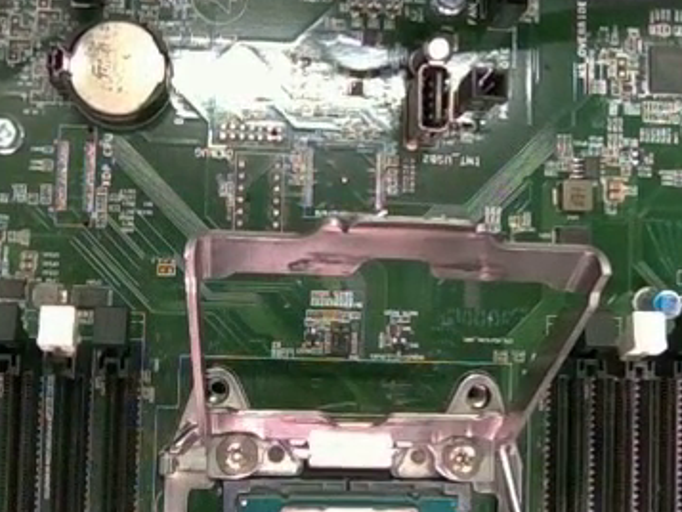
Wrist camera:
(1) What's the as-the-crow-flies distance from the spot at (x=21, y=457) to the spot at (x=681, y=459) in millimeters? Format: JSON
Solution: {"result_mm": 138}
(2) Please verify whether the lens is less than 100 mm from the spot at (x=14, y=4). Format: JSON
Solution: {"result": false}
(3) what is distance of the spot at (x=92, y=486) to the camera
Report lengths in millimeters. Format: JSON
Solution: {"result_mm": 151}
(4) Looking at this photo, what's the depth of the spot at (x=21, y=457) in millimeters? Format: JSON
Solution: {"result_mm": 150}
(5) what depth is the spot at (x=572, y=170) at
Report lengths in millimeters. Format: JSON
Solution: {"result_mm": 172}
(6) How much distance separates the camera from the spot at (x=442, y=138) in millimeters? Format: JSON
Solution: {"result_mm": 168}
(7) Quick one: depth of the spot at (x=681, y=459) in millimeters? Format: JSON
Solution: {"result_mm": 163}
